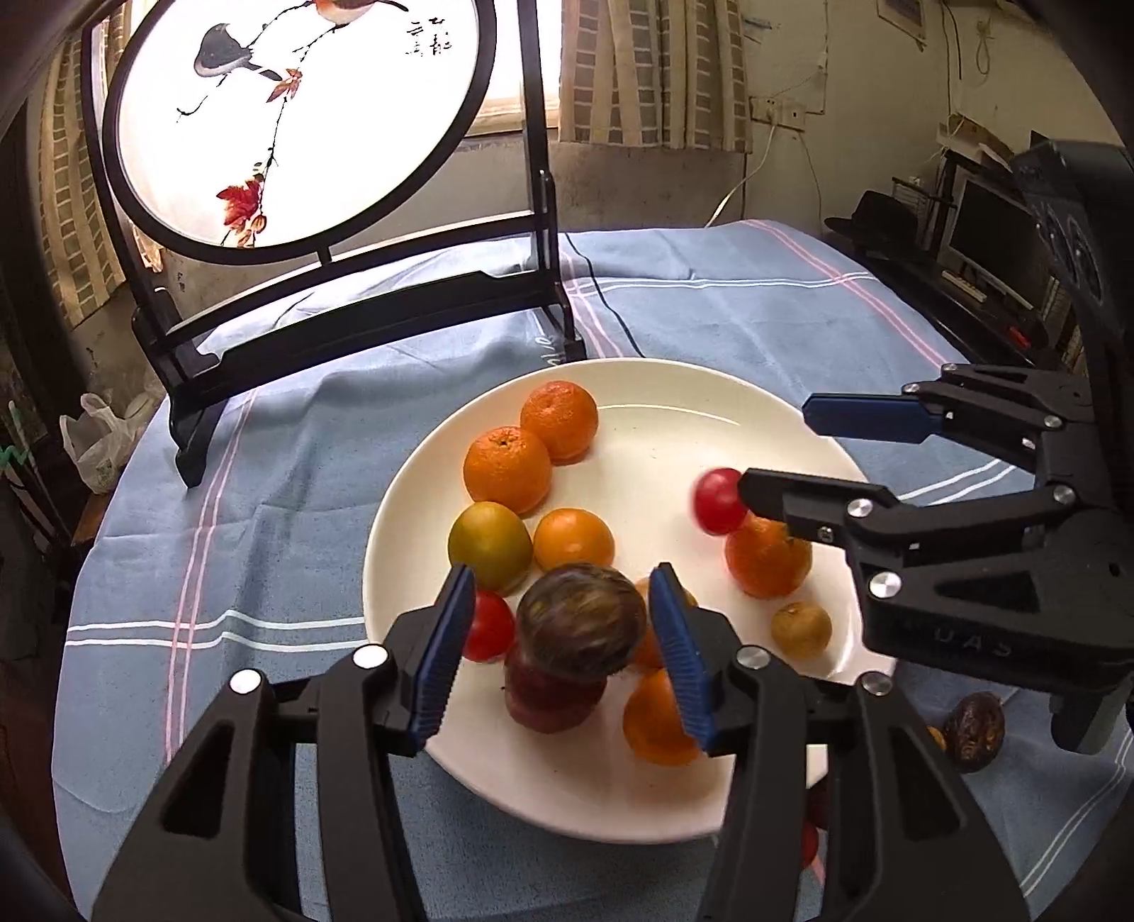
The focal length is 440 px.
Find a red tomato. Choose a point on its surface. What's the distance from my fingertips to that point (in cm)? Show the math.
Where the fingertips would meet: pixel (559, 580), depth ≈ 13.1 cm
Red tomato: pixel (718, 498), depth ≈ 18.2 cm
Forward = object depth - fingertip depth = 18.2 - 13.1 = 5.1 cm
Right of the fingertips ≈ 6.9 cm
Down from the fingertips ≈ -2.1 cm
Straight-line distance = √(forward² + right² + down²) = √(5.1² + 6.9² + (-2.1)²) = 8.8 cm
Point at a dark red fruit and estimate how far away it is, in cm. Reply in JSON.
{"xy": [550, 696], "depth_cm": 13.3}
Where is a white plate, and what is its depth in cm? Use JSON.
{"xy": [709, 426], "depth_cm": 25.6}
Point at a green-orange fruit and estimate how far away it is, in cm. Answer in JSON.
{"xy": [490, 545], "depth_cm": 17.9}
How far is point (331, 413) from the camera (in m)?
0.298
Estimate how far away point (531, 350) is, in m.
0.346
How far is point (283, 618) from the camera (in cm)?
19.2
